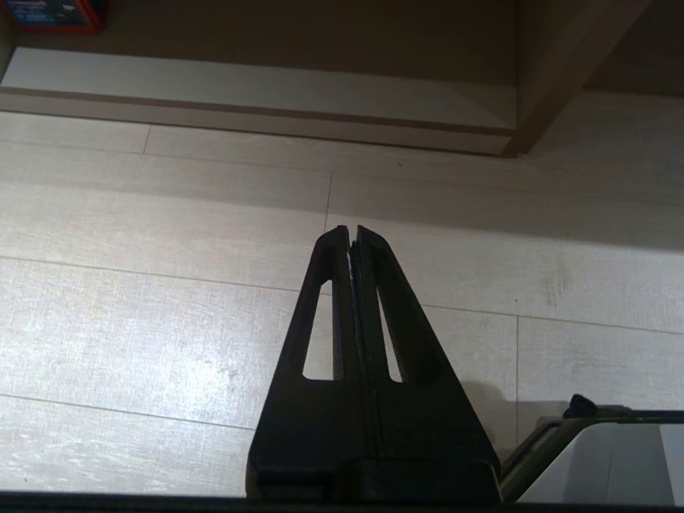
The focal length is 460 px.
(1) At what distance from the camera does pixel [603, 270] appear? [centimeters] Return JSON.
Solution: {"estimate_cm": 70}
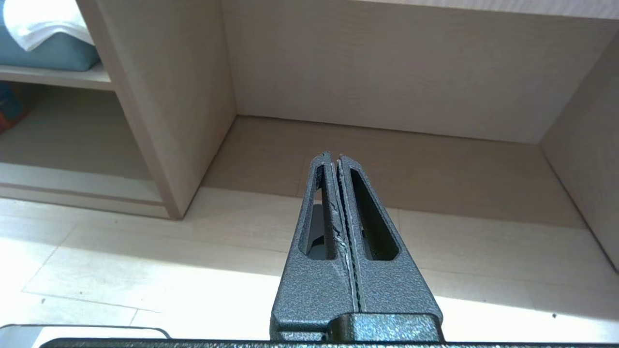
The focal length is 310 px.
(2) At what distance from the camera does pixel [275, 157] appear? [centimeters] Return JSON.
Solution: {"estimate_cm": 107}
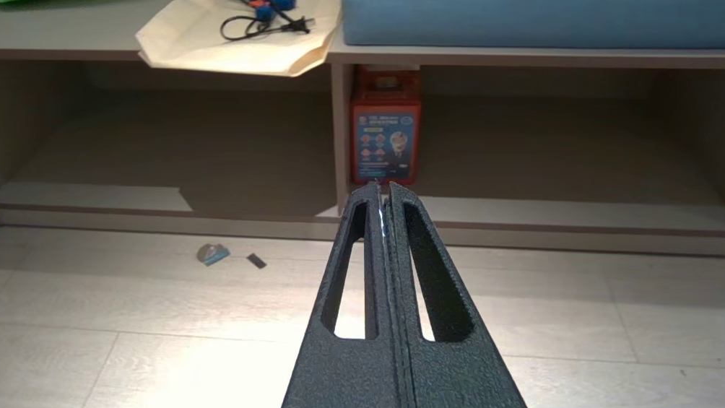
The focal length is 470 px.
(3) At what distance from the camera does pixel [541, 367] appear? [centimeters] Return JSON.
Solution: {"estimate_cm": 80}
